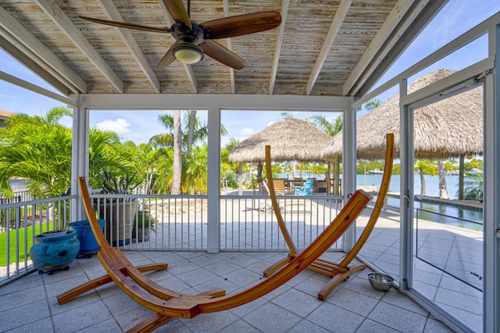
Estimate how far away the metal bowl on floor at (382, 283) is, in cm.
274.7
